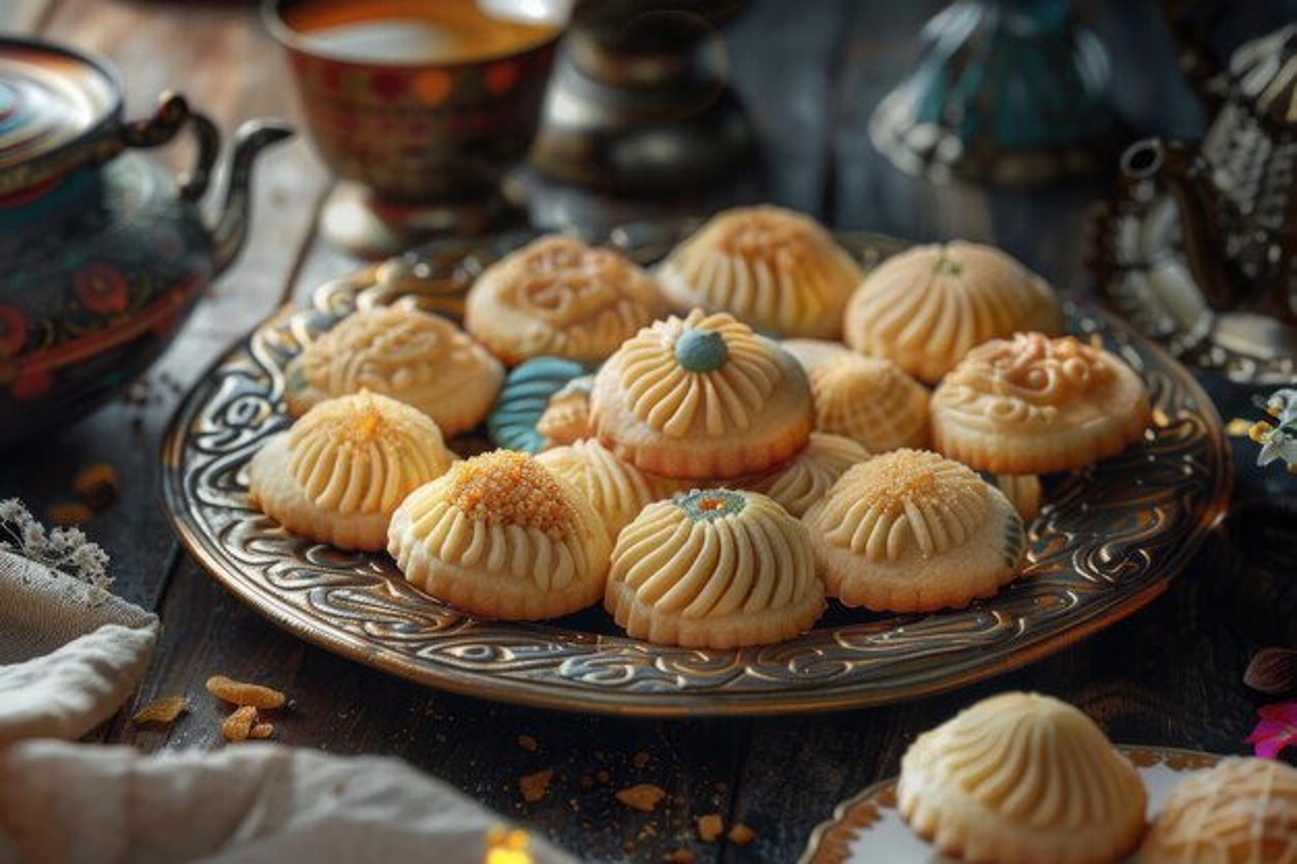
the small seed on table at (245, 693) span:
1.9 centimetres
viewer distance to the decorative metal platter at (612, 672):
66.0 centimetres
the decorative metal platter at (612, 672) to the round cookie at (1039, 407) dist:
14.5 centimetres
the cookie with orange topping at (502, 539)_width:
5.2 centimetres
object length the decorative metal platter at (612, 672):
24.4 centimetres
